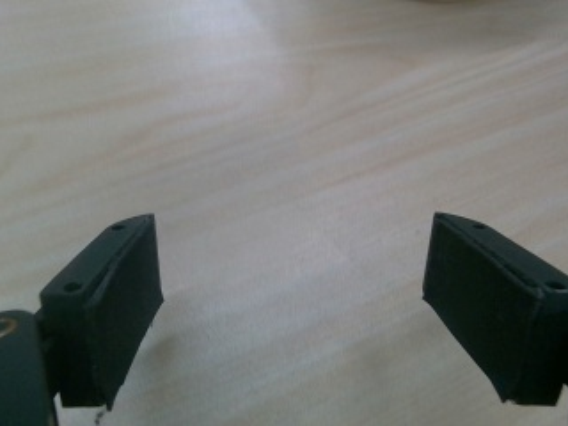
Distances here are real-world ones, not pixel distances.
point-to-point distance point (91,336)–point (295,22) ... 18.8cm.
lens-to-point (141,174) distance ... 14.2cm.
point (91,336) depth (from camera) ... 6.3cm.
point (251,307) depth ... 12.4cm.
